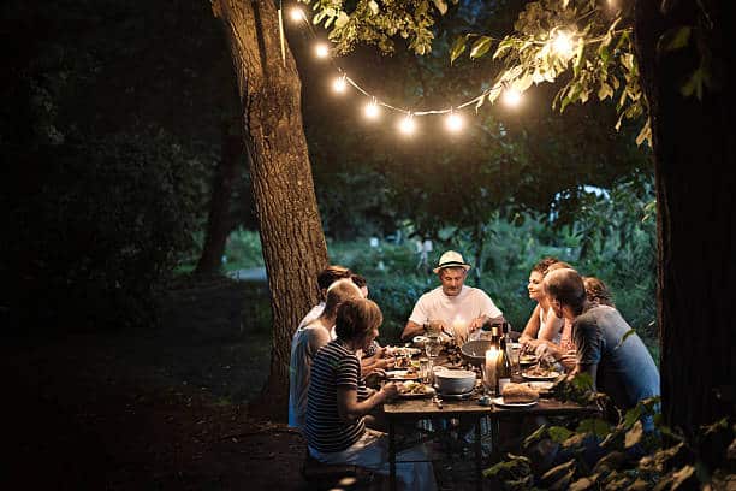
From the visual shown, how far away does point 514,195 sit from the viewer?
10.4 m

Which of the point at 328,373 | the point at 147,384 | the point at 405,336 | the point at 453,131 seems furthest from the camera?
the point at 453,131

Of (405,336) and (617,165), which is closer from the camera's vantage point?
(405,336)

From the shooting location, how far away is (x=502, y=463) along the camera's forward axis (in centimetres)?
298

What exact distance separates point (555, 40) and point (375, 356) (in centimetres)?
263

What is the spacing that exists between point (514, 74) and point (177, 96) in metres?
13.4

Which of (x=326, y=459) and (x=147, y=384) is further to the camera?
(x=147, y=384)

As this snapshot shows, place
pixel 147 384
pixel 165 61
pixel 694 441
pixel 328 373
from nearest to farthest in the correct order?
pixel 694 441
pixel 328 373
pixel 147 384
pixel 165 61

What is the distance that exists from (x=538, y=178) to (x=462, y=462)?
18.3 ft

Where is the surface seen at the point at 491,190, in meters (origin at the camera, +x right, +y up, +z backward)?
(1.82, 0.81, -11.01)

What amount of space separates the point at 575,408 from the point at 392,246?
940 inches

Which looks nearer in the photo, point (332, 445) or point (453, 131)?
point (332, 445)

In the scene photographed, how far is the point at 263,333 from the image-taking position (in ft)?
40.8

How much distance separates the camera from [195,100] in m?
16.8

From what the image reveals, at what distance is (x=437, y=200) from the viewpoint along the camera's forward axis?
444 inches

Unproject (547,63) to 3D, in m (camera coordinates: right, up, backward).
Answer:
(1.00, 1.02, -4.17)

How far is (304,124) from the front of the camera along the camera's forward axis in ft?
38.7

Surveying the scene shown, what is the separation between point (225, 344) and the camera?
11695 mm

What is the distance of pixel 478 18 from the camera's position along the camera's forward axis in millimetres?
12359

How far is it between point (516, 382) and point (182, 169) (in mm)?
10114

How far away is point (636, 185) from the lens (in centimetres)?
941

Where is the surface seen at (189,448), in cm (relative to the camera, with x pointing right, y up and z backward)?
(-156, -177, -652)

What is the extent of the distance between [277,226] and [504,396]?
328 centimetres
